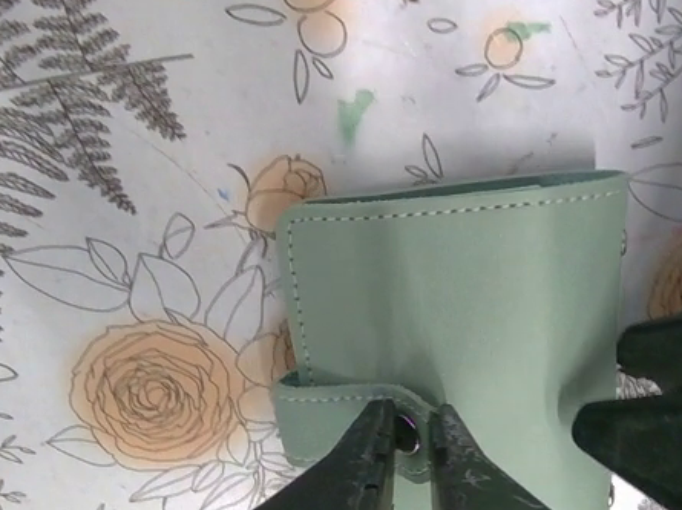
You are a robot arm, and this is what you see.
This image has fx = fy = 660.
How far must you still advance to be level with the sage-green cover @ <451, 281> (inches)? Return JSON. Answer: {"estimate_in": 0.7}
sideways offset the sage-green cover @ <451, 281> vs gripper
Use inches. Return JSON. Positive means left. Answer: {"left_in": -0.3}
